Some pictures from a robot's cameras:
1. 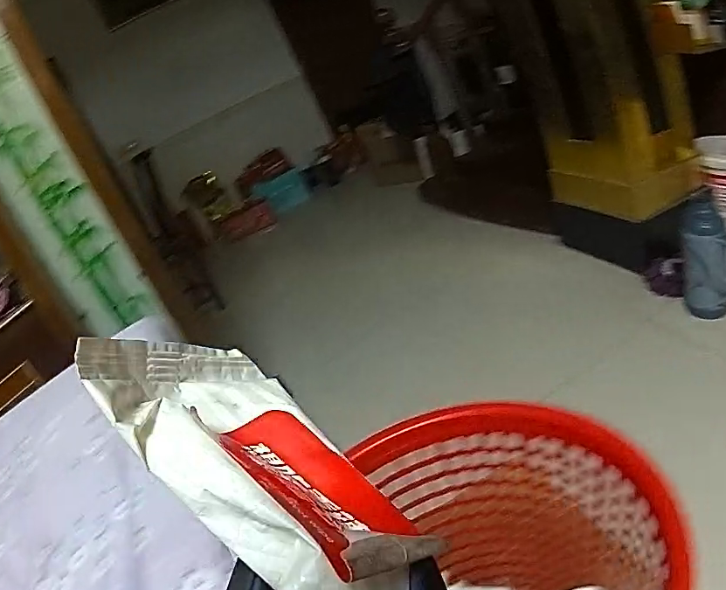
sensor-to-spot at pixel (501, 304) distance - 1.95 m.
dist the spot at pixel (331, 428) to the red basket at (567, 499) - 1.46 m.
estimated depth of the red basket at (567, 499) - 0.27 m.
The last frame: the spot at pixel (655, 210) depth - 1.74 m.
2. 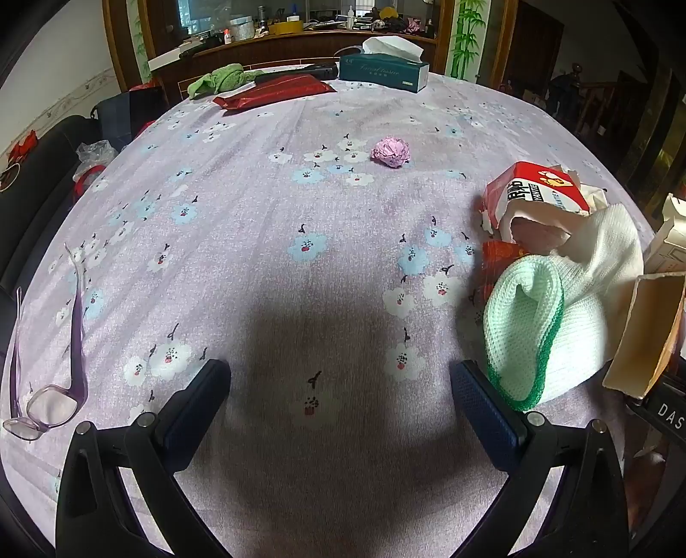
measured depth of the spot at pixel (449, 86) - 0.40 m.
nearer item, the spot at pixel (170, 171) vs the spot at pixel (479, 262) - The spot at pixel (479, 262).
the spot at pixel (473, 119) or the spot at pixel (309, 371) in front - The spot at pixel (309, 371).
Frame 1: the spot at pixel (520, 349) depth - 1.68 m.
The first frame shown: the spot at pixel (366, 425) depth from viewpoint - 1.62 m.
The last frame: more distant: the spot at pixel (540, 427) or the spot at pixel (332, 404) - The spot at pixel (332, 404).
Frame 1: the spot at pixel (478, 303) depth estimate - 2.02 m.
